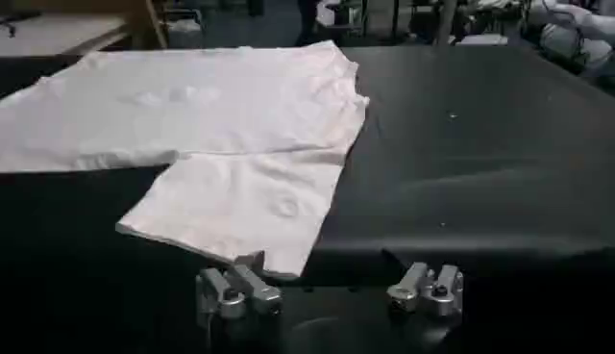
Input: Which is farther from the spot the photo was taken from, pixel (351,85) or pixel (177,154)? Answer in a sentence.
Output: Pixel (351,85), it's more distant.
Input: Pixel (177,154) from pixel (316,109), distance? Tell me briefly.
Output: Best guess: 0.19 meters.
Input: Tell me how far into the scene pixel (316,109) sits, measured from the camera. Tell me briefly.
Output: Close to 0.42 meters.
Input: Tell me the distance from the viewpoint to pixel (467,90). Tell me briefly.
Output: 0.48 meters or so.
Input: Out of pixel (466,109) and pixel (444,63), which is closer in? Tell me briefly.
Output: Looks like pixel (466,109).
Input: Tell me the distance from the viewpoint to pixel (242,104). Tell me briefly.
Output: Approximately 0.43 meters.
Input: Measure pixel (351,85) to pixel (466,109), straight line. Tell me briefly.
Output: Straight line: 0.17 meters.
